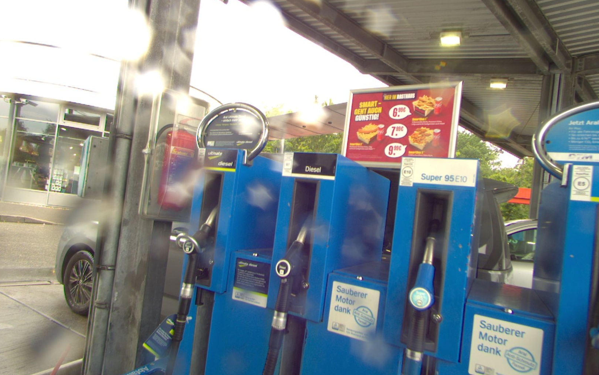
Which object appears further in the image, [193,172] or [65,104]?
[65,104]

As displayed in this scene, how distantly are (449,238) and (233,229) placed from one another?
63.1 inches

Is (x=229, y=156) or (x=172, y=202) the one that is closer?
(x=229, y=156)

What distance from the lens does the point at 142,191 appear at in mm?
1722

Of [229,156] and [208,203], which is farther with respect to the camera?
[208,203]

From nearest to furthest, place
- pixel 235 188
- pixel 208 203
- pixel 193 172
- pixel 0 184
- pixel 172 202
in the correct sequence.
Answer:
pixel 235 188 < pixel 193 172 < pixel 172 202 < pixel 208 203 < pixel 0 184

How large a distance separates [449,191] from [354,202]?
1.12 feet

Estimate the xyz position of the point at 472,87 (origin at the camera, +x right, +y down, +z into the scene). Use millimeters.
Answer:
(591, -327, 1274)

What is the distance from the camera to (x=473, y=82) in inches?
49.8

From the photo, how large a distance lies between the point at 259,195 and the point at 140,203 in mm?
897

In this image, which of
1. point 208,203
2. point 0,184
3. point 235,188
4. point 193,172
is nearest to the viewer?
point 235,188

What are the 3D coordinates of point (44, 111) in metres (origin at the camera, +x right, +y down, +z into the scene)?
(-10.64, -3.03, 14.83)

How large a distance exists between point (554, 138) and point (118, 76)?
26.6ft

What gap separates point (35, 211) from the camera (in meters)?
10.9

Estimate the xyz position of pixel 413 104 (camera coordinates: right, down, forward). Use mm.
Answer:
(401, -280, 1310)

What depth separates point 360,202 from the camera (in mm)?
1333

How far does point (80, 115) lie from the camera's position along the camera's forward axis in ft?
47.6

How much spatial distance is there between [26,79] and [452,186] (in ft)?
50.7

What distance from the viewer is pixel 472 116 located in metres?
1.27

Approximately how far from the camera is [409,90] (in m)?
1.40

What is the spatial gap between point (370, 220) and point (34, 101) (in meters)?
15.8

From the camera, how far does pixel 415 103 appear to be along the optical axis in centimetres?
124

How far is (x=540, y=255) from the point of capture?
4.36 feet
